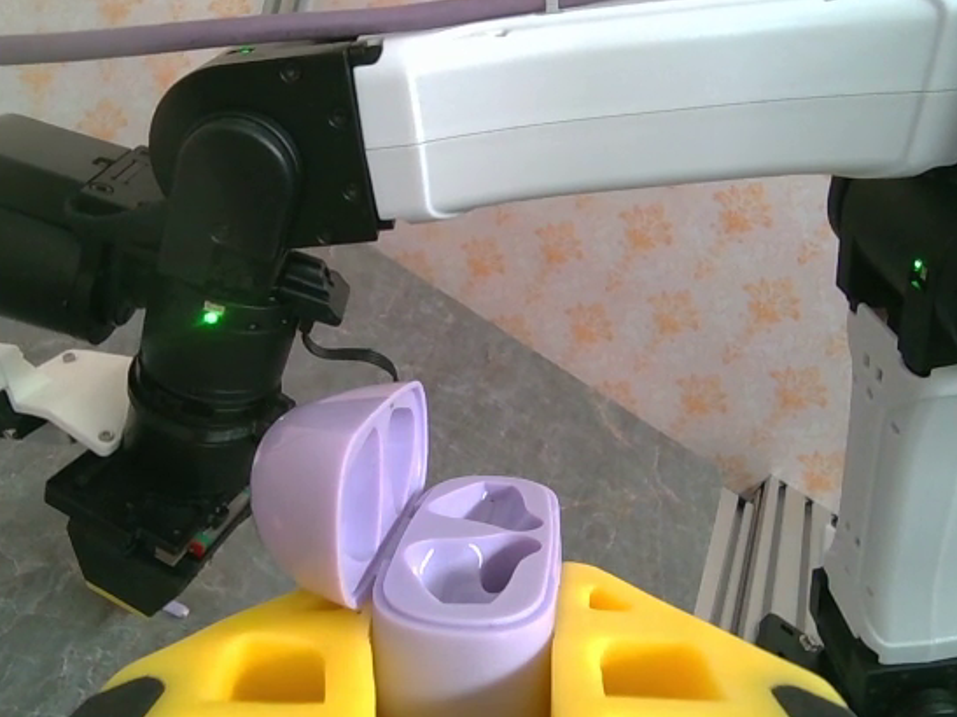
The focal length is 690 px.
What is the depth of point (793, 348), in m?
0.675
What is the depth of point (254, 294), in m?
0.235
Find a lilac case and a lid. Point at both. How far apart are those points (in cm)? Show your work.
Lilac case: pixel (454, 563), depth ≈ 8.4 cm
Lid: pixel (342, 464), depth ≈ 7.2 cm
Difference across the image ≈ 1.8 cm
Depth difference = 8.4 - 7.2 = 1.2 cm
Total distance = √(difference across the image² + depth difference²) = √(1.8² + 1.2²) = 2.2 cm
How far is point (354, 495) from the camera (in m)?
0.078
